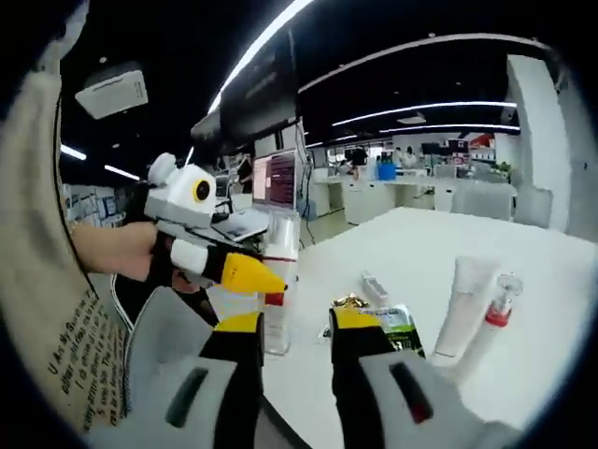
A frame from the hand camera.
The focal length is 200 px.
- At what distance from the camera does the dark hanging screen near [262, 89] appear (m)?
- 0.56 m
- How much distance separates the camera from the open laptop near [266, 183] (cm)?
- 84 cm
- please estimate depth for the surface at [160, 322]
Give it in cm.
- 22 cm
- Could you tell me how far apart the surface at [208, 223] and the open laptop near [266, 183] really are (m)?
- 0.64 m
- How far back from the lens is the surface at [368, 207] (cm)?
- 285 cm
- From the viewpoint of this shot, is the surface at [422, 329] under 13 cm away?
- No
